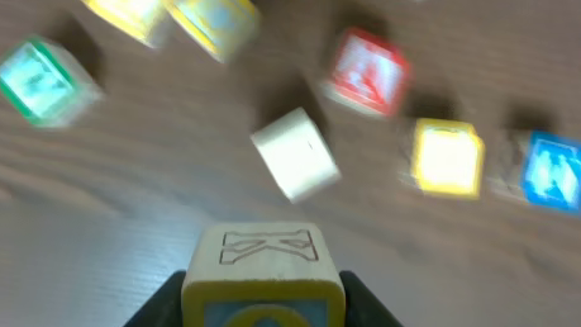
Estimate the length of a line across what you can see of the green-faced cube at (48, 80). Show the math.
True span ≈ 3.8 cm
Edge pixels: (17, 108), (74, 57)
Apparent span = sqrt((74 - 17)^2 + (108 - 57)^2) = 76 px
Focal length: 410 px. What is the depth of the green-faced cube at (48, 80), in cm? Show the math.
Depth = focal length * true span / apparent span = 410 * 3.8 / 76 = 20.5 cm
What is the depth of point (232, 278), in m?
0.075
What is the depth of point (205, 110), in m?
0.228
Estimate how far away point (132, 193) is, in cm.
23.0
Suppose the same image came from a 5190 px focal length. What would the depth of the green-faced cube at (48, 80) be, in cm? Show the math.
Depth = focal length * true span / apparent span = 5190 * 3.8 / 76 = 259.5 cm
